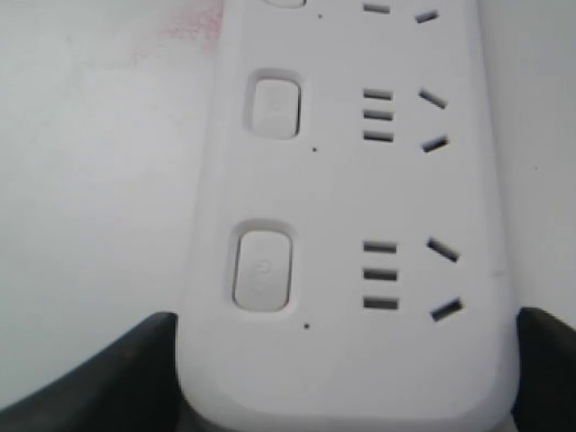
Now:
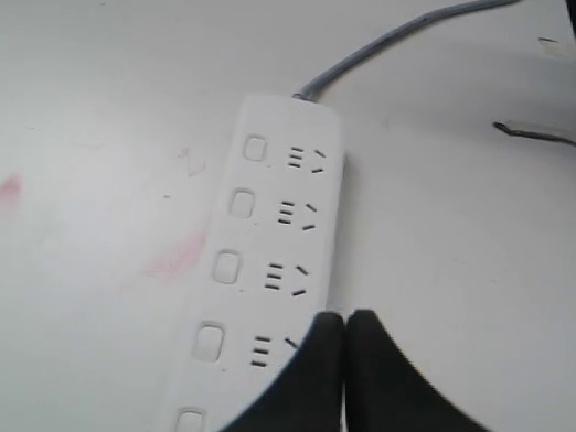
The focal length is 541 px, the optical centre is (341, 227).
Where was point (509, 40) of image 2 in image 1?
out of view
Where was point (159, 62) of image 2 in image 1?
out of view
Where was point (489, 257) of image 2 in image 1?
out of view
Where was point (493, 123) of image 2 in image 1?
out of view
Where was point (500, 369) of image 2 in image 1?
out of view
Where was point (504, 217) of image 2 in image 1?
out of view
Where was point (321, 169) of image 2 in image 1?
out of view
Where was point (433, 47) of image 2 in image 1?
out of view
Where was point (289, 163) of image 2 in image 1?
out of view
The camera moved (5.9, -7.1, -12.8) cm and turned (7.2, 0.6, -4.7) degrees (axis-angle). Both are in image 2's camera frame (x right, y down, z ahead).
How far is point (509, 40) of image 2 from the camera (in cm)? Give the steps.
In image 1: out of view, so can't triangulate
Depth ≈ 48.7 cm
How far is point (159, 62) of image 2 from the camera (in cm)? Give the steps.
In image 1: out of view, so can't triangulate
Depth ≈ 39.1 cm
